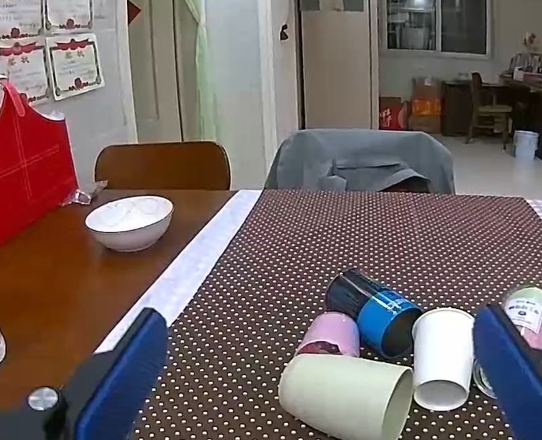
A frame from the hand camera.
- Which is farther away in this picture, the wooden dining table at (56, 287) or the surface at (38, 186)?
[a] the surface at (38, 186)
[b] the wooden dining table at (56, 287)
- [a] the surface at (38, 186)
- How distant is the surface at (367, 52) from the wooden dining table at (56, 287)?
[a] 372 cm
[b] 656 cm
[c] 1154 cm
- [a] 372 cm
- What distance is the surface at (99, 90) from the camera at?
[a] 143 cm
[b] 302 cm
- [a] 143 cm
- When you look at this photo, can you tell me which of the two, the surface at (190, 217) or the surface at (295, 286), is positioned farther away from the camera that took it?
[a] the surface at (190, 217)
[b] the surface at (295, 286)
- [a] the surface at (190, 217)
